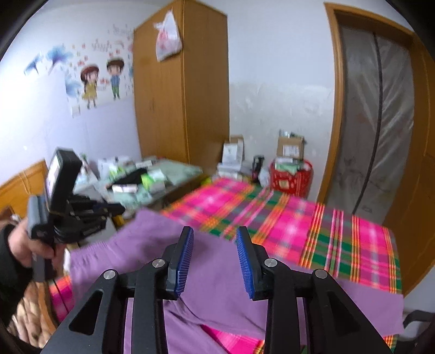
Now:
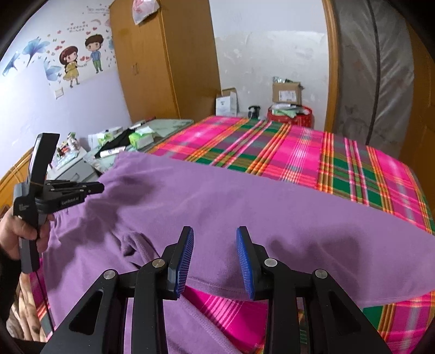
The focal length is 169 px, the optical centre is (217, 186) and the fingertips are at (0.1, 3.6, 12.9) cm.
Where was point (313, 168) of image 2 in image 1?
[299, 245]
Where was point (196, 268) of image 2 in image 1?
[207, 313]
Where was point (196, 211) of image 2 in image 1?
[210, 277]
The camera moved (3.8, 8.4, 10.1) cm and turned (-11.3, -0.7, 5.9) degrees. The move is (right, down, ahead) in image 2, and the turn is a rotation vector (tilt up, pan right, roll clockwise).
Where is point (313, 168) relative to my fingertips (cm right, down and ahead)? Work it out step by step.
Match in image 1: (299, 245)
Lens distortion: too large to triangulate
Depth by eye ≈ 28.6 cm
Right of the camera ≈ 18.5 cm
Down from the camera ≈ -3.4 cm
From the fingertips = (right, down, depth) - fingertips = (18.5, -3.4, 28.6) - (0.1, 3.6, 12.9) = (18.4, -7.0, 15.7) cm
Between the fingers? no
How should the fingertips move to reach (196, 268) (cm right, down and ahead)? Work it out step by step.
Match in image 1: (207, 313)
Lens distortion: too large to triangulate
Depth by eye ≈ 16.3 cm
Right of the camera ≈ -2.1 cm
Down from the camera ≈ 8.6 cm
From the fingertips = (right, down, depth) - fingertips = (-2.1, 8.6, 16.3) - (0.1, 3.6, 12.9) = (-2.2, 5.0, 3.4) cm
Between the fingers? no
